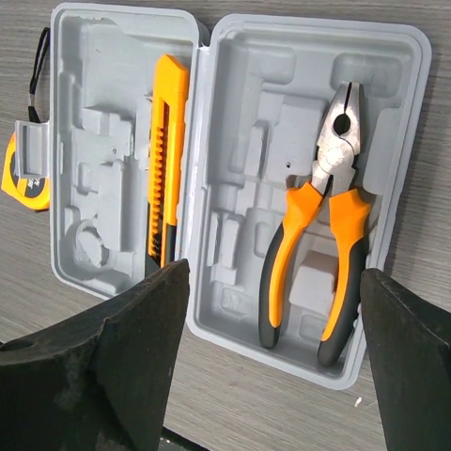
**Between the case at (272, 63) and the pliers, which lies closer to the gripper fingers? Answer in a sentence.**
Pretty sure it's the pliers.

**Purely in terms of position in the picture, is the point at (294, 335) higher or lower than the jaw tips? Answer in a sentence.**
The point at (294, 335) is lower in the picture.

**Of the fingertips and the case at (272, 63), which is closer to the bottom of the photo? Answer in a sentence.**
The fingertips are closer to the bottom edge than the case at (272, 63).

